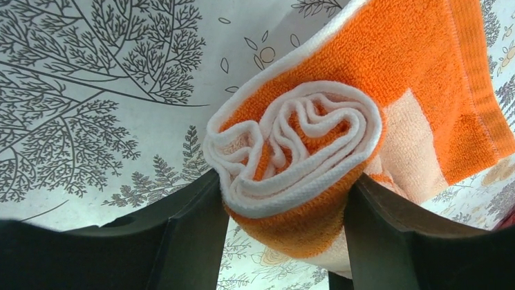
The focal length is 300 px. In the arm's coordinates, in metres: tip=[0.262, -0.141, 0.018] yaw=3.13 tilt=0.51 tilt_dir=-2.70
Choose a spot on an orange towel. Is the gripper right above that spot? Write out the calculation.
Orange towel: pixel (308, 106)
Where the gripper would land: (285, 165)
Offset right in the image ≈ 0.007 m
Offset up in the image ≈ 0.039 m
Image right, in the arm's axes = (cos(yaw), sin(yaw)) = (cos(3.13), sin(3.13)) = (-1.000, 0.012)
Image up, in the arm's axes = (-sin(yaw), cos(yaw)) = (-0.012, -1.000)
Move = offset right × image right + offset up × image up = 0.007 × (-1.000, 0.012) + 0.039 × (-0.012, -1.000) = (-0.007, -0.039) m
Target = tip + move = (0.262, -0.141) + (-0.007, -0.039) = (0.255, -0.180) m
Distance to move = √((-0.007)² + (-0.039)²) = 0.040 m
Lined up (within 0.02 m)? 0.040 ≥ 0.02, so no
